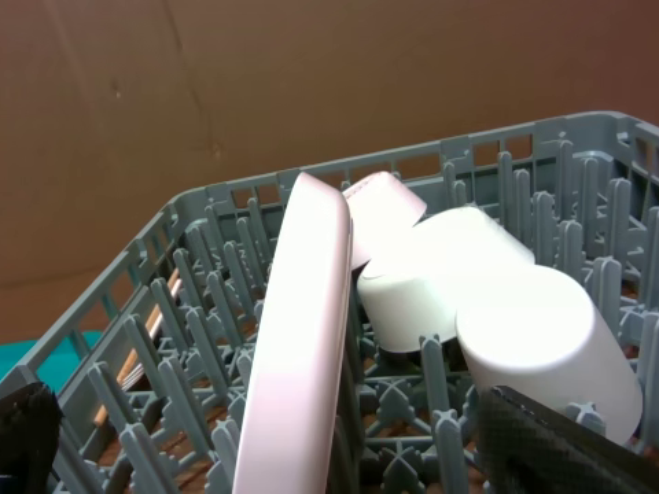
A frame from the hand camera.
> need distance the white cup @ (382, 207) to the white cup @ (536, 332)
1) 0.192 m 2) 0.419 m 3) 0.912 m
1
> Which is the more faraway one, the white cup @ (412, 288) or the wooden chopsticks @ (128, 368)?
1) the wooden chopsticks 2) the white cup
1
